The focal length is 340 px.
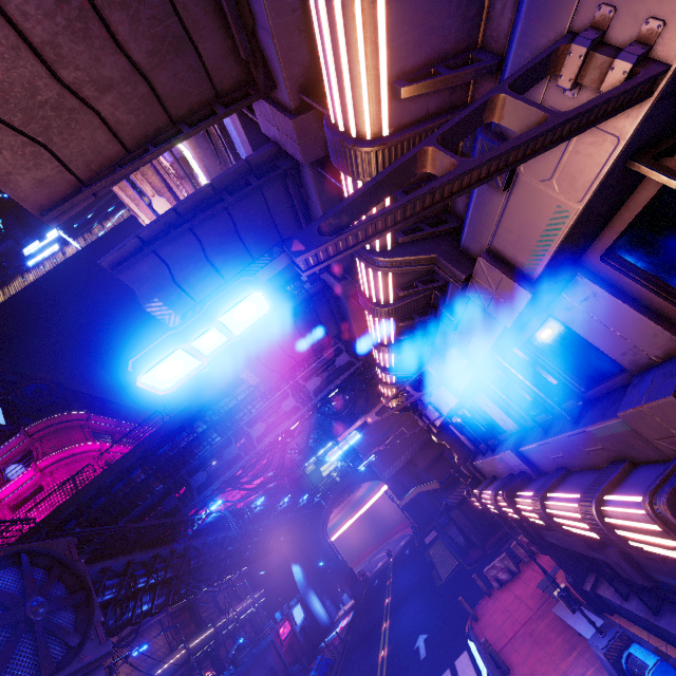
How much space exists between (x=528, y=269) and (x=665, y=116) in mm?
1679

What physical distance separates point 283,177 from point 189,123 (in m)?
2.20

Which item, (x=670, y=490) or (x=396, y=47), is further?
(x=670, y=490)

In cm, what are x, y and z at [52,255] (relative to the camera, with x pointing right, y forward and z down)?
(-6498, 7688, -1886)

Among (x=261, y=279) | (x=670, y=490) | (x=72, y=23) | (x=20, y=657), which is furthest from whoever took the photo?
(x=20, y=657)

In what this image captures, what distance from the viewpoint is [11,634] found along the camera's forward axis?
9547mm

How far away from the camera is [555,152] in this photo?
266cm

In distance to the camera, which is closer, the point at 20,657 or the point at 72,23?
the point at 72,23

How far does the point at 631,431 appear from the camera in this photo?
4.10m

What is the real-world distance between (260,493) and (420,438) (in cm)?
2923

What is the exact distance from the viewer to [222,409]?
2367 cm

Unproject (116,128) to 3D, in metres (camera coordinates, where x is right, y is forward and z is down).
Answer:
(-3.31, 5.05, -3.13)

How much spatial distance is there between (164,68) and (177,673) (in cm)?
4215

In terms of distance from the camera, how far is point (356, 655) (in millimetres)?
25875

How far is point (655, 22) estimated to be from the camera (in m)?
1.79

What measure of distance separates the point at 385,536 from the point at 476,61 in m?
85.2

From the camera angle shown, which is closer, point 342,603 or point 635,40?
point 635,40

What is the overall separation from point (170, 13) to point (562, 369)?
7694 millimetres

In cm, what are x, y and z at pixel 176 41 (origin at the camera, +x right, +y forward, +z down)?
(-227, 477, -418)

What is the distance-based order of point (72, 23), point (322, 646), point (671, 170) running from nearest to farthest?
point (671, 170)
point (72, 23)
point (322, 646)

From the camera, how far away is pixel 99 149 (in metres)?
5.09

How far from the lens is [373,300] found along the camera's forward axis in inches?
236

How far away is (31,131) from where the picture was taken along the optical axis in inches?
177
